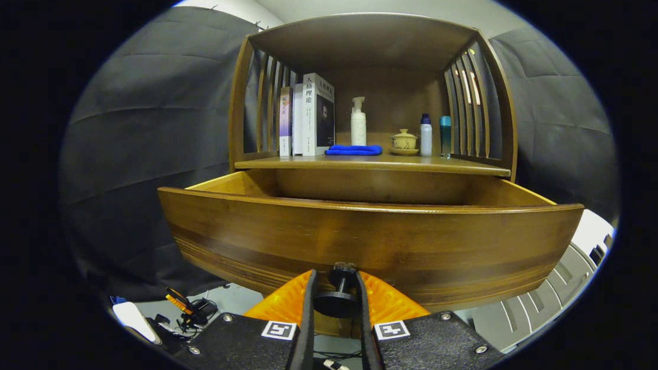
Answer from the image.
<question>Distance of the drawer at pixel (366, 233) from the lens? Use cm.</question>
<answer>12.7</answer>
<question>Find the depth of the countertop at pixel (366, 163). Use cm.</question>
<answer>29.4</answer>
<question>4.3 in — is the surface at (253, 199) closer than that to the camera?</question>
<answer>No</answer>
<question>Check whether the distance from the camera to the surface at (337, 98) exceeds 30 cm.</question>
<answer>Yes</answer>
